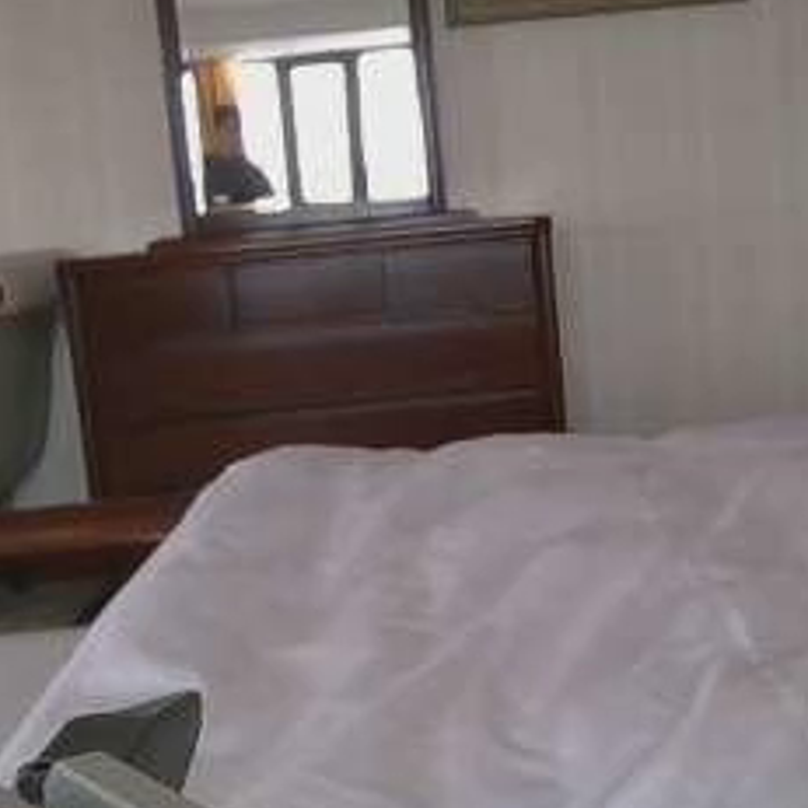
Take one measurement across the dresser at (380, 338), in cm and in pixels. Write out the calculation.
Real size ≈ 113.7 cm
Edges: (78, 379), (553, 315)
Size in the image = √((553 − 78)² + (379 − 315)²) = 479 px
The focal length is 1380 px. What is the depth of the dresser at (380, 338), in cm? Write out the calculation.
Depth = focal length × real size / size in the image = 1380 × 113.7 / 479 = 327.6 cm
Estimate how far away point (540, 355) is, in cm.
328.9
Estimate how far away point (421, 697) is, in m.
0.877
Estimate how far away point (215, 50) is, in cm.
359.9
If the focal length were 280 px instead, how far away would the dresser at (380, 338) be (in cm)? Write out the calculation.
Depth = focal length × real size / size in the image = 280 × 113.7 / 479 = 66.5 cm
